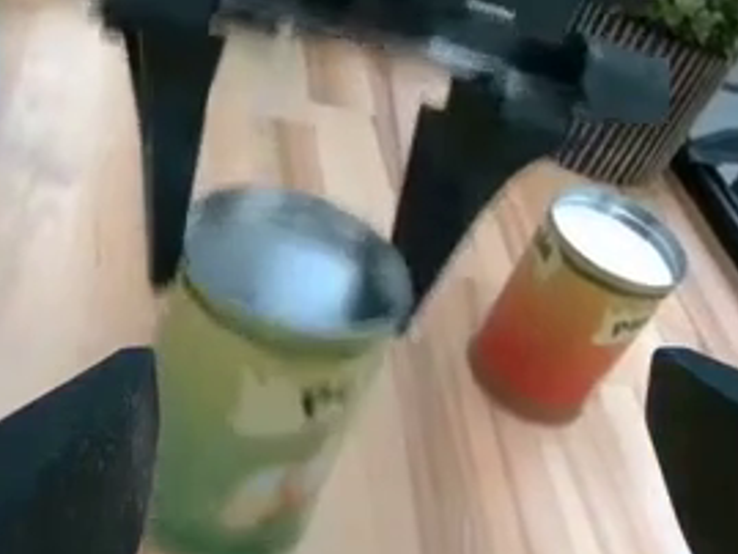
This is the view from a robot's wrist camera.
If paper is unrolled rightward across the image from beyond both, which of the green-labelled can at column 289, row 305 or the orange can at column 599, row 272 vanishes under it first?
The green-labelled can.
From the camera's view, the orange can at column 599, row 272 is on which side of the green-labelled can at column 289, row 305: right or left?
Right.
